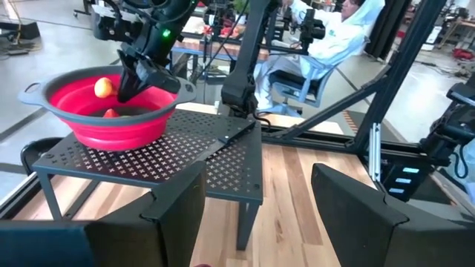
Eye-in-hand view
check: width of the yellow fruit at pixel [105, 90] < 5 centimetres? Answer yes or no.
yes
Report the depth value at the yellow fruit at pixel [105, 90]. (Unit: centimeters)
40.8 centimetres
